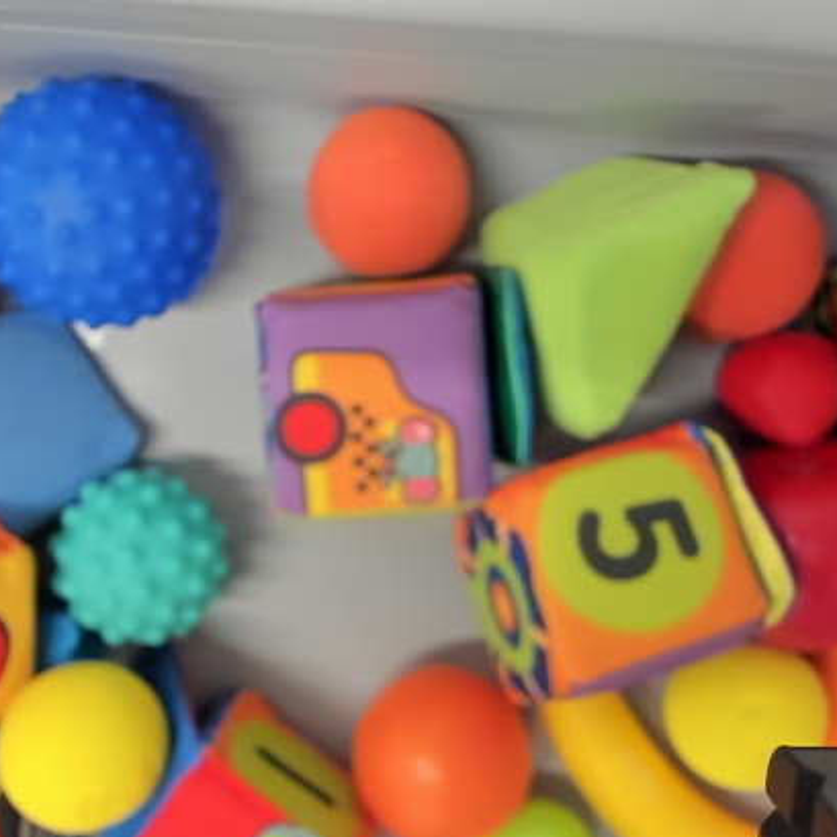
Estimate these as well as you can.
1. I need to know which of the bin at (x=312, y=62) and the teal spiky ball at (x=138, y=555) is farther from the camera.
the teal spiky ball
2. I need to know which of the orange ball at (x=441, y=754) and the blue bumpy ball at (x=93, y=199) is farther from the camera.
the orange ball
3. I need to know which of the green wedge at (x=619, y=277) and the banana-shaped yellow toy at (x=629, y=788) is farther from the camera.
the banana-shaped yellow toy
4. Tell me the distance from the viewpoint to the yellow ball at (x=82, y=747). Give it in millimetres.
369 mm
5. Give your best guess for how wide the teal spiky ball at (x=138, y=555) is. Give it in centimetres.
6.6 cm
